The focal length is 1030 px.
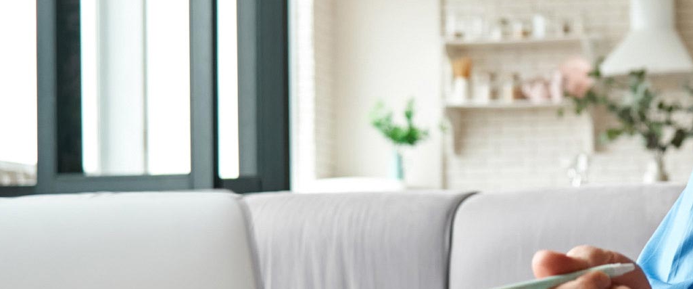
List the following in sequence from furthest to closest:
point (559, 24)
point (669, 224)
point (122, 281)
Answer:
point (559, 24)
point (669, 224)
point (122, 281)

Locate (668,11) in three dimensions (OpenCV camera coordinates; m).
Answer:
(2.37, -0.98, 7.36)

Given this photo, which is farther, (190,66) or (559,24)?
(559,24)

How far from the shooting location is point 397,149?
785 centimetres

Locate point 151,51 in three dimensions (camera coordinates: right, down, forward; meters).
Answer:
(-0.67, -0.32, 3.68)

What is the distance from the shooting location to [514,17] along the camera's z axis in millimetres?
7770

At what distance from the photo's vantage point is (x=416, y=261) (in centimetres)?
152

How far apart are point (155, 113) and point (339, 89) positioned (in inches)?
173

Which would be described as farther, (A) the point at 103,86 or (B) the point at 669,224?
(A) the point at 103,86

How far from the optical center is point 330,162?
7965 millimetres

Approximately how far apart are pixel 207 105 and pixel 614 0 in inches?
214

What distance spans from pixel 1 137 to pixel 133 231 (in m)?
3.22

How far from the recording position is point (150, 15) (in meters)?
3.65

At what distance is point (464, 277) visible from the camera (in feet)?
4.87

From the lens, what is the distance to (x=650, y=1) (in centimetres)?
736

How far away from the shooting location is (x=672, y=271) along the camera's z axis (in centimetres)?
92

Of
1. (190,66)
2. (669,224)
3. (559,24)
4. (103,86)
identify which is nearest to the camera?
(669,224)

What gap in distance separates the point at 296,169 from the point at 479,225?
597 centimetres

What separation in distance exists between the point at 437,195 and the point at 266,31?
69.4 inches

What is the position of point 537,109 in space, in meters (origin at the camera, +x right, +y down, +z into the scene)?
(1.46, -0.27, 7.77)

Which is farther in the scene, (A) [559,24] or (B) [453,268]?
(A) [559,24]

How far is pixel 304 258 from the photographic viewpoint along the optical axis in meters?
1.55

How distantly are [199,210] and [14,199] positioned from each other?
15cm
